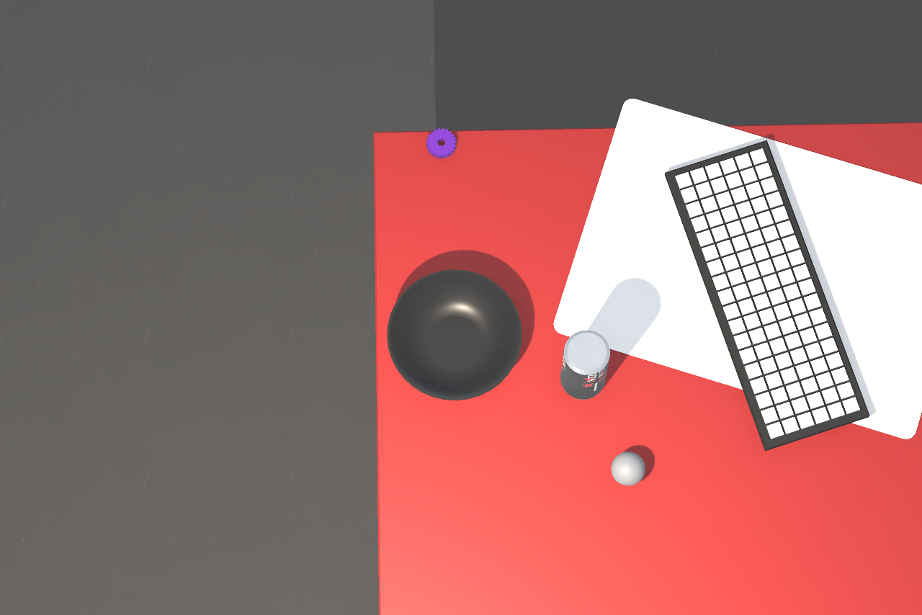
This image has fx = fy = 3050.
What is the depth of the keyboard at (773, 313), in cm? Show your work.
True size ≈ 35.7 cm
Edge pixels: (716, 156), (817, 433)
Apparent size = sqrt((817 - 716)^2 + (433 - 156)^2) = 295 px
Distance = focal length * true size / apparent size = 3050 * 35.7 / 295 = 369.1 cm
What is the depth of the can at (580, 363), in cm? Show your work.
True size ≈ 5.1 cm
Edge pixels: (563, 360), (607, 369)
Apparent size = sqrt((607 - 563)^2 + (369 - 360)^2) = 45 px
Distance = focal length * true size / apparent size = 3050 * 5.1 / 45 = 345.7 cm
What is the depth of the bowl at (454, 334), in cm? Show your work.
True size ≈ 15.8 cm
Edge pixels: (387, 334), (521, 334)
Apparent size = 521 - 387 = 134 px
Distance = focal length * true size / apparent size = 3050 * 15.8 / 134 = 359.6 cm
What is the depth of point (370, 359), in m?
4.24
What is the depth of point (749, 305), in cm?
361.4
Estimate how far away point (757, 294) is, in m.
3.62
